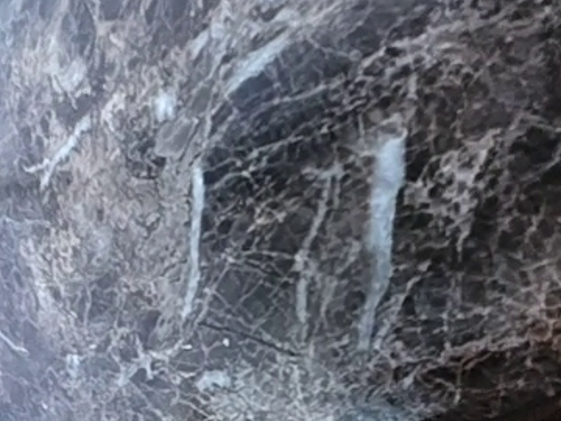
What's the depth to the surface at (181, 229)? ~5.3 inches.
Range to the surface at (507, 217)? ~3.2 inches.
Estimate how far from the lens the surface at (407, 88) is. ~3.5 inches.
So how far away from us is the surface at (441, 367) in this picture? ~3.6 inches.
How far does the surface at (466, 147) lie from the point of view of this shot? ~3.3 inches.
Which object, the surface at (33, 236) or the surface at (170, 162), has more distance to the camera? The surface at (33, 236).
